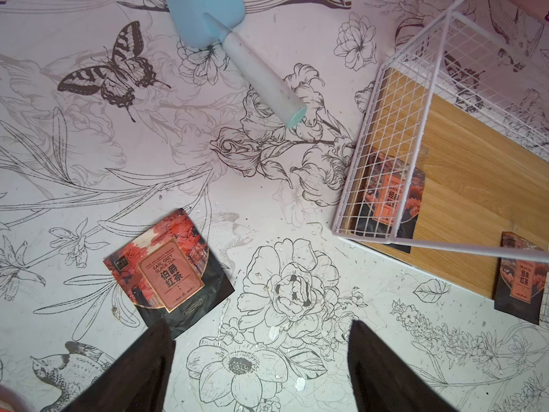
Which one is deeper in the image, the surface at column 391, row 398 or the surface at column 417, row 279?
[A] the surface at column 417, row 279 [B] the surface at column 391, row 398
[A]

Please tell me the depth of the surface at column 180, row 87 as seen from the camera.
[A] 37.1 centimeters [B] 21.5 centimeters
[B]

What distance is the surface at column 350, row 282 from the camera at?
[A] 25.6 centimeters [B] 37.3 centimeters
[A]

Camera-wise, the surface at column 452, row 163 or the surface at column 240, row 133, which is closer?
[A] the surface at column 240, row 133 [B] the surface at column 452, row 163
[A]

Distance of the surface at column 22, row 19 from the lens?
[A] 18.2 centimeters [B] 38.5 centimeters
[A]

